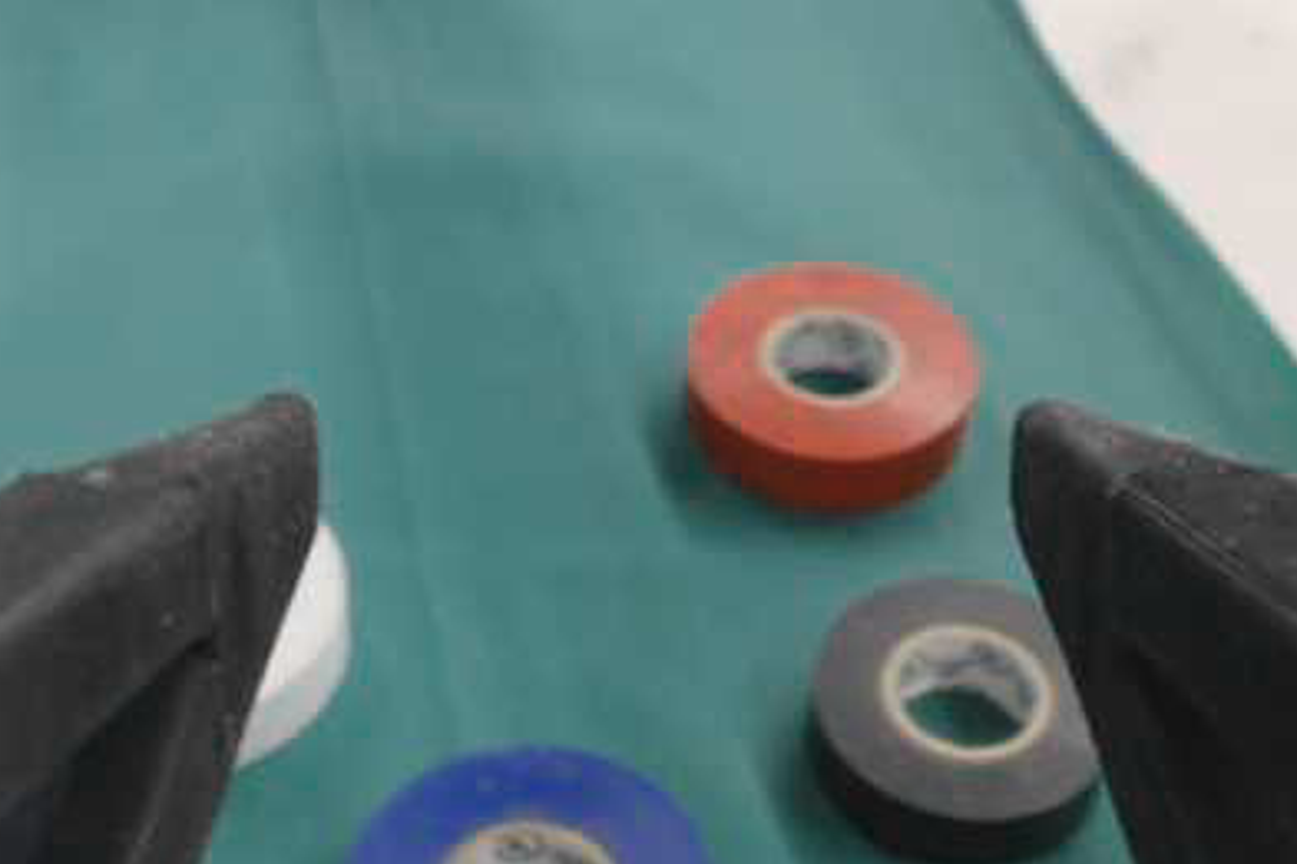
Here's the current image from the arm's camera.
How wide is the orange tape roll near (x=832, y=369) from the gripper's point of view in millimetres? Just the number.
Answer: 72
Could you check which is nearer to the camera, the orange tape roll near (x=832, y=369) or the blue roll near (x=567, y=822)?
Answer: blue roll
